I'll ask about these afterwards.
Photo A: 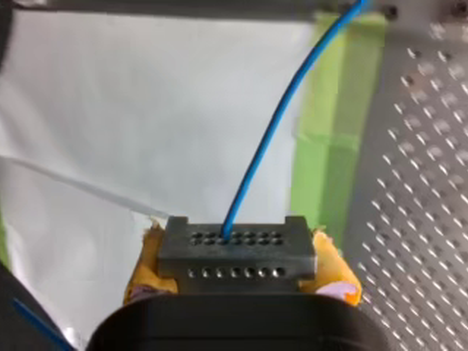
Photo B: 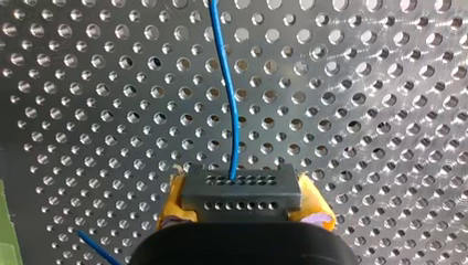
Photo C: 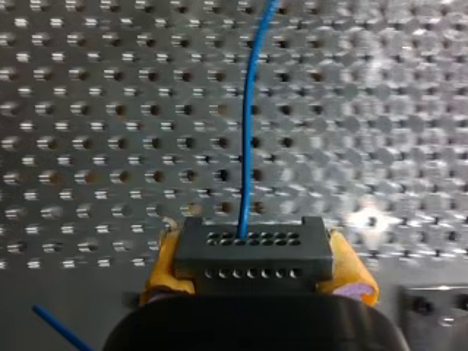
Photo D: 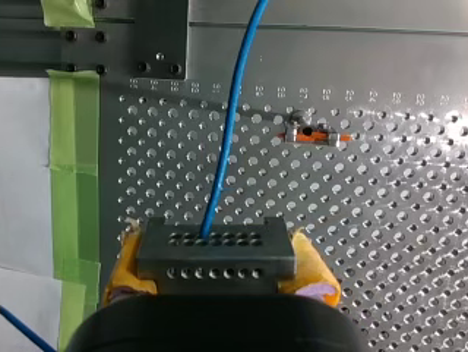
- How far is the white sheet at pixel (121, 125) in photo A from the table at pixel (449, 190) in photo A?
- Roughly 29.9 cm.
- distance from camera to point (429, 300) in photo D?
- Roughly 42.9 cm.
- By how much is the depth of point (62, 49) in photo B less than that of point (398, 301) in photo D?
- 20.1 cm.
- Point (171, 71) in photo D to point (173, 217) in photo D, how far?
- Roughly 14.2 cm.
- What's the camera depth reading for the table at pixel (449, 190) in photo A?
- Roughly 33.2 cm.
